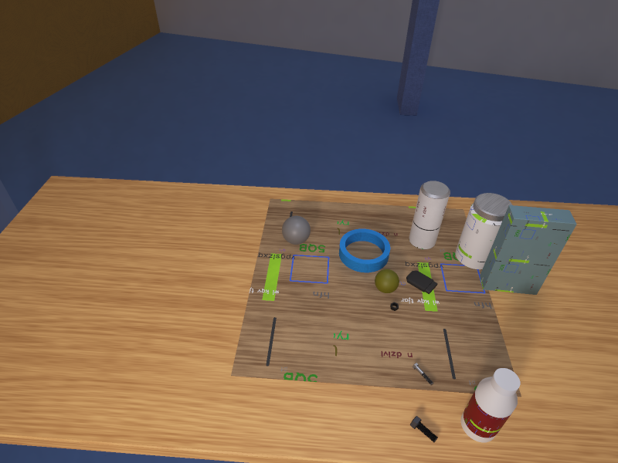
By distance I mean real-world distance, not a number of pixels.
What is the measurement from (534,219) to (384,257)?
0.846ft

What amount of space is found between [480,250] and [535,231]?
0.116m

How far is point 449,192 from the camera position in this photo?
2.558 feet

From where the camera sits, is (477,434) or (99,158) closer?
(477,434)

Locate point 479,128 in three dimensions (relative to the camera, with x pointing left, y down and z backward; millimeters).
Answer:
(-1185, -718, -3018)

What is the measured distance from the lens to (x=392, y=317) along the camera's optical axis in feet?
2.411

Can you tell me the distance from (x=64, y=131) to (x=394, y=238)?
2795 mm

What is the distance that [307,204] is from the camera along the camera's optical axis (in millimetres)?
961

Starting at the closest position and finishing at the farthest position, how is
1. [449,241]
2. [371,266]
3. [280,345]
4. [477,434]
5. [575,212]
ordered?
[477,434], [280,345], [371,266], [449,241], [575,212]

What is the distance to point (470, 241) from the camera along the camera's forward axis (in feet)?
2.570

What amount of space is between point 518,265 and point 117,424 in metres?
0.665

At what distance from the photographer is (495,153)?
278.0 cm

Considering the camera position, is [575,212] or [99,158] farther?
[99,158]

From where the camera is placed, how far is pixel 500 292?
0.781 meters

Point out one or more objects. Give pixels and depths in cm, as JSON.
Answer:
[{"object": "bolt", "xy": [422, 428], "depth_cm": 58.6}, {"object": "can", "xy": [429, 214], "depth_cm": 79.5}]

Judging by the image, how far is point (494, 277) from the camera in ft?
2.490

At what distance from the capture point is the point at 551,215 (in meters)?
0.676

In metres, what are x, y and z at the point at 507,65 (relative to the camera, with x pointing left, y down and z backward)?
(-1.681, -1.400, -3.666)
